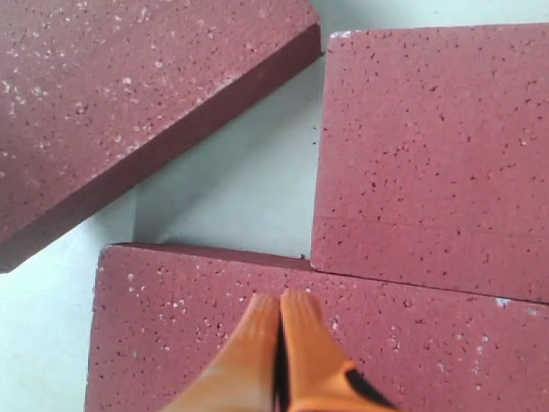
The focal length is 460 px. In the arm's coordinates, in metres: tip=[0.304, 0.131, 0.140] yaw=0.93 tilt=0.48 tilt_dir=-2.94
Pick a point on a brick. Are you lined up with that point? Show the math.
Brick: at (104, 89)
Where the gripper would land: (358, 264)
Gap right in the image ≈ -0.129 m
Gap up in the image ≈ 0.083 m
Image right, in the arm's axes = (cos(yaw), sin(yaw)) = (cos(0.93), sin(0.93)) = (0.598, 0.802)
Image up, in the arm's axes = (-sin(yaw), cos(yaw)) = (-0.802, 0.598)
Move = gap right · image right + gap up · image up = -0.129 · (0.598, 0.802) + 0.083 · (-0.802, 0.598) = (-0.144, -0.054) m
Goal = tip + move = (0.304, 0.131) + (-0.144, -0.054) = (0.160, 0.077) m
Length of the move = √((-0.144)² + (-0.054)²) = 0.154 m
Lined up (within 0.02 m)? 0.154 ≥ 0.02, so no
